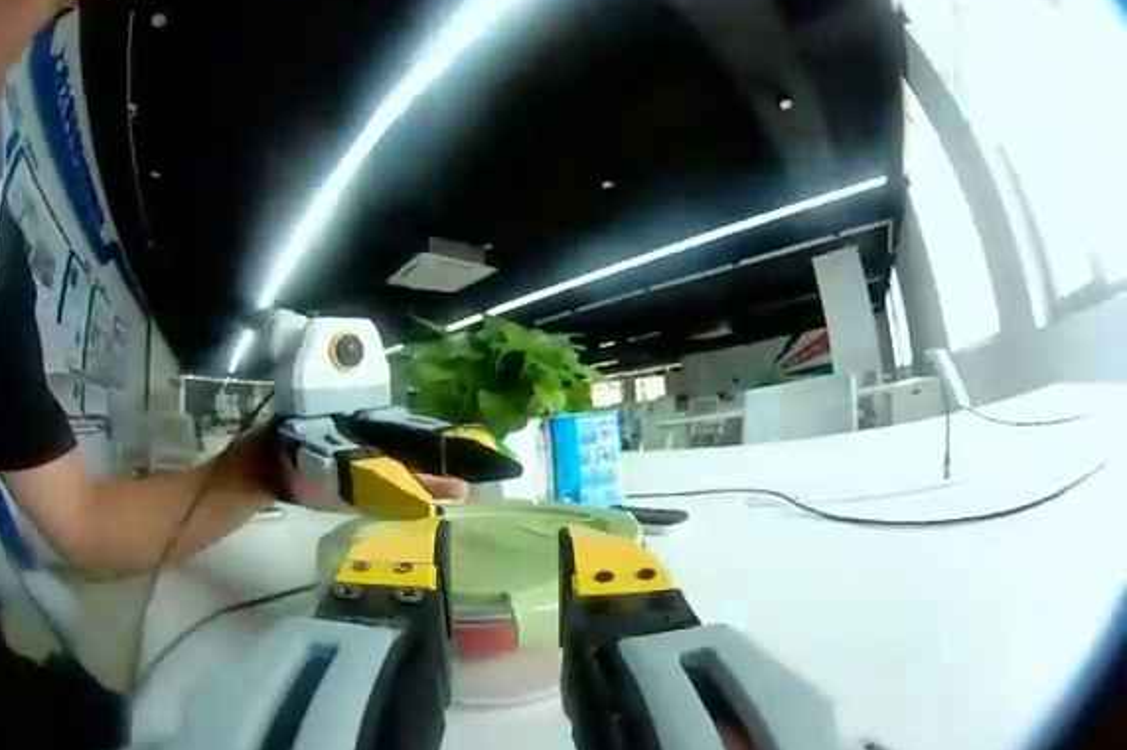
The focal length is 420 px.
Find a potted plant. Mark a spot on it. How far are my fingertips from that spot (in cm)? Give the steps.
Where the fingertips would meet: at (550, 497), depth ≈ 12.8 cm
Potted plant: at (496, 375), depth ≈ 66.7 cm
Forward = object depth - fingertip depth = 66.7 - 12.8 = 53.9 cm
Right of the fingertips ≈ -4.3 cm
Down from the fingertips ≈ 2.3 cm
Distance = √(forward² + right² + down²) = √(53.9² + (-4.3)² + 2.3²) = 54.1 cm
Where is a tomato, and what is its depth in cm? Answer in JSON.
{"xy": [486, 630], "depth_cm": 11.3}
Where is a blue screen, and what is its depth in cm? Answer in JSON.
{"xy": [585, 454], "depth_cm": 53.5}
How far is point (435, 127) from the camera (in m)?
2.567
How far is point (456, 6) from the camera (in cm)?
168.9
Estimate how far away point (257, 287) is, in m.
4.238
